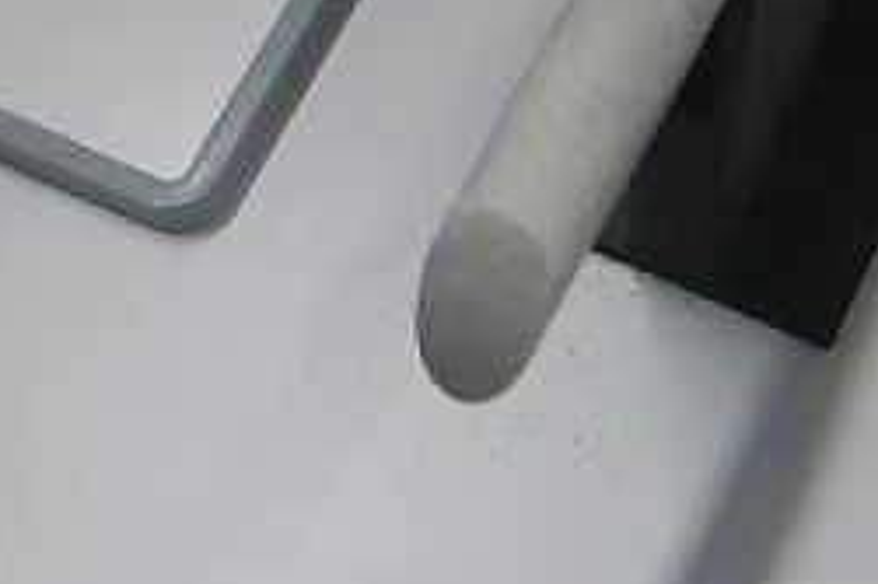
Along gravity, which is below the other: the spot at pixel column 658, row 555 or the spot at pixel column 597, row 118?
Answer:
It's the spot at pixel column 658, row 555.
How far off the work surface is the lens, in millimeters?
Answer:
The camera is at 346 millimeters.
